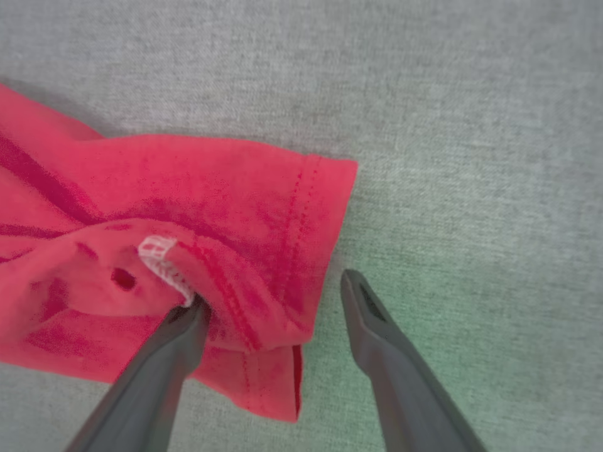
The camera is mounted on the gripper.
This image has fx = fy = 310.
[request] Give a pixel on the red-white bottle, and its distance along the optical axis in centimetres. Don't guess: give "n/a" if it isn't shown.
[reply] n/a
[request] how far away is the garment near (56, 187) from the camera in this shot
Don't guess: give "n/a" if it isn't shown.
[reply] ~10.3 centimeters
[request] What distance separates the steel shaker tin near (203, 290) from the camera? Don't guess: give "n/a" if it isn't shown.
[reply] n/a
